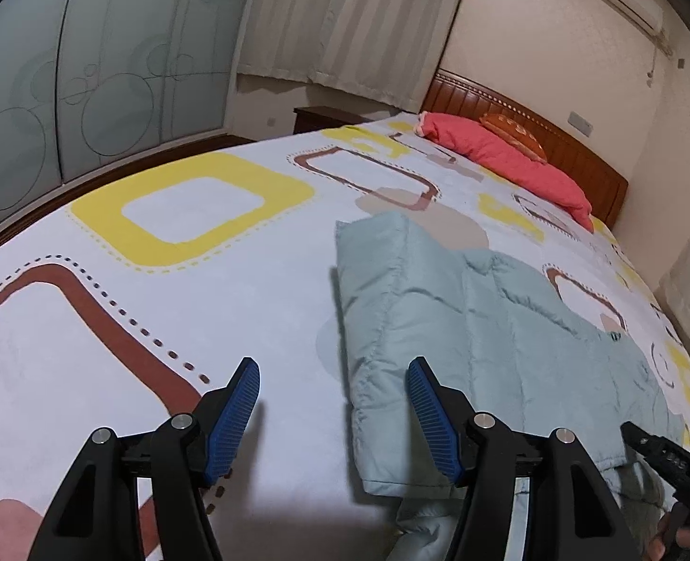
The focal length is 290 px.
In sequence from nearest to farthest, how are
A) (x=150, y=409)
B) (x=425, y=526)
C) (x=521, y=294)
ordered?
(x=425, y=526), (x=150, y=409), (x=521, y=294)

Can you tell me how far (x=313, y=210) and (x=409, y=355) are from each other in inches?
9.35

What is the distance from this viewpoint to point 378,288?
17.2cm

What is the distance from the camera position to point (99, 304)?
15.8cm

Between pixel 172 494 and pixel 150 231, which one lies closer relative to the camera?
pixel 172 494

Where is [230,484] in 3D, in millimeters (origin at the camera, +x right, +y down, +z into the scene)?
(-55, 99, 110)

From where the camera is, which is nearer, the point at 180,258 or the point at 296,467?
the point at 296,467

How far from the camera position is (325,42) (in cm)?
126.7

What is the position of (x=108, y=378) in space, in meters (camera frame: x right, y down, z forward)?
(-0.140, 0.057, 0.125)

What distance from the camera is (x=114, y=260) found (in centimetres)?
19.3

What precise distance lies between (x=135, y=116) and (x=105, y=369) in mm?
1890

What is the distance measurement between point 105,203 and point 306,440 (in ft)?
1.08

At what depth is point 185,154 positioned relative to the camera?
169.5 centimetres

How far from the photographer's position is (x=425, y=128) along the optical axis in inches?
43.08

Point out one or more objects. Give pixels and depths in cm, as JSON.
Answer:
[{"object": "bedspread", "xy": [120, 326], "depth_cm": 15.3}]

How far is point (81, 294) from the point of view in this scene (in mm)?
158

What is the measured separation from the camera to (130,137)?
50.88 inches

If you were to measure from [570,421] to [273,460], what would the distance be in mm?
219
